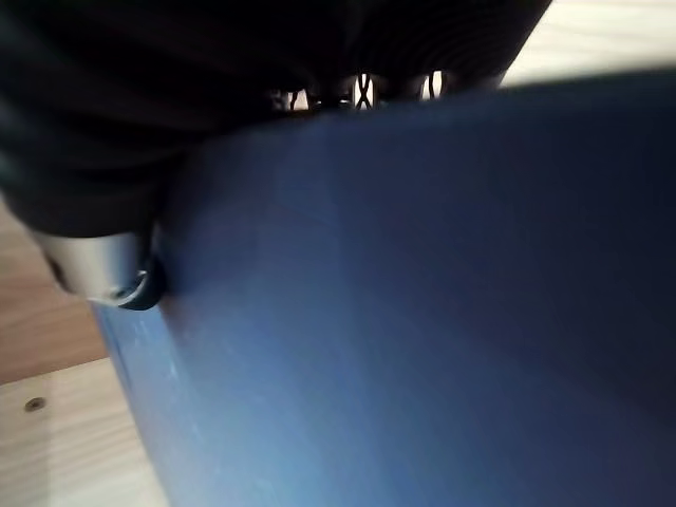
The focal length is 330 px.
Measured from the camera, pixel x=472, y=25 is two inches away.
Of pixel x=598, y=214 and pixel x=211, y=445, the camera is farther from pixel x=211, y=445.
Going straight from pixel x=472, y=25 to pixel x=653, y=224 covers two inches.
The photo places pixel x=321, y=352 at a depth of three inches.
Pixel x=378, y=297 lies at roughly two inches from the camera.
